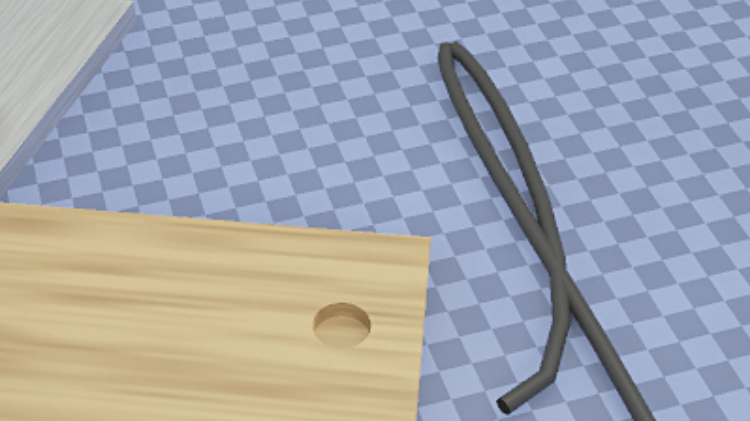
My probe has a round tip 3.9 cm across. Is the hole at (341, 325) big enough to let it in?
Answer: nope
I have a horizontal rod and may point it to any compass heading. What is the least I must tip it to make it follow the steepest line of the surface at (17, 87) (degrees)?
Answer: 0
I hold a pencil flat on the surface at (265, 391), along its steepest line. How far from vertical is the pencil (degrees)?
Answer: 90
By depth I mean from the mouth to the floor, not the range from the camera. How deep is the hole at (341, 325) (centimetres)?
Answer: 0.7
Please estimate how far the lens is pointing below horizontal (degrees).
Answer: 46
